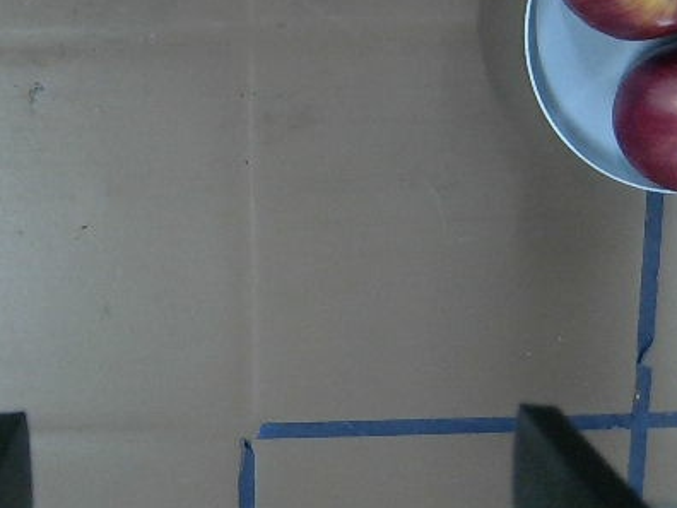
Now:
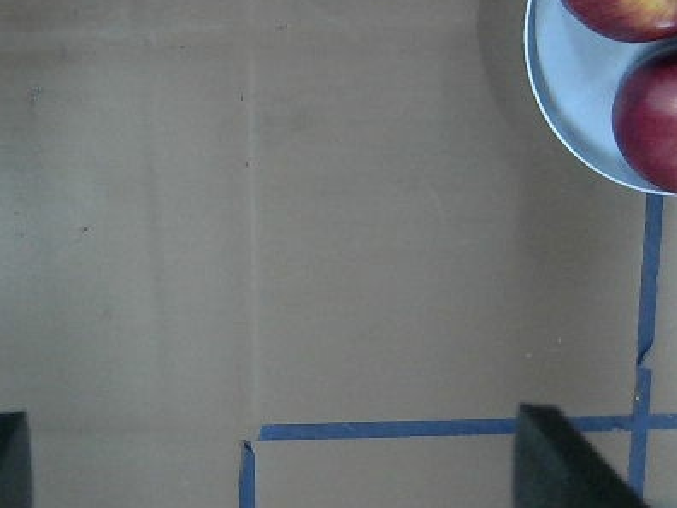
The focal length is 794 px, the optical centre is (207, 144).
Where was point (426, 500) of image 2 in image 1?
[426, 498]
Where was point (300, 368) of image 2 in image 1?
[299, 366]
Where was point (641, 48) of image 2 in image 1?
[642, 46]
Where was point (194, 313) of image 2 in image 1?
[193, 312]
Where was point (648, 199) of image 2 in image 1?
[649, 197]
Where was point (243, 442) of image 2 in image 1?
[243, 440]
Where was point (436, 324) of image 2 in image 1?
[436, 322]
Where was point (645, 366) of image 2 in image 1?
[645, 365]
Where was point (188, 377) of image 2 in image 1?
[188, 375]
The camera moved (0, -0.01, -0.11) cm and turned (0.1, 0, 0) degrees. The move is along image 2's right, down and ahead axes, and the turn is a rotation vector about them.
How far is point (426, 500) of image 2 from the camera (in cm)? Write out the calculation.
In image 1: (426, 498)
Lens distortion: small
With the camera's turn undone = (426, 498) rotated by (-0.1, 0, 0) degrees = (426, 500)
Disparity in x = 426 − 426 = 0 px, too small to triangulate
Depth by eye ≈ 48.5 cm
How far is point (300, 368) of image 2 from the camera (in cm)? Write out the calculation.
In image 1: (299, 366)
Lens distortion: small
With the camera's turn undone = (299, 366) rotated by (-0.1, 0, 0) degrees = (299, 367)
Disparity in x = 299 − 300 = -1 px, too small to triangulate
Depth by eye ≈ 47.2 cm
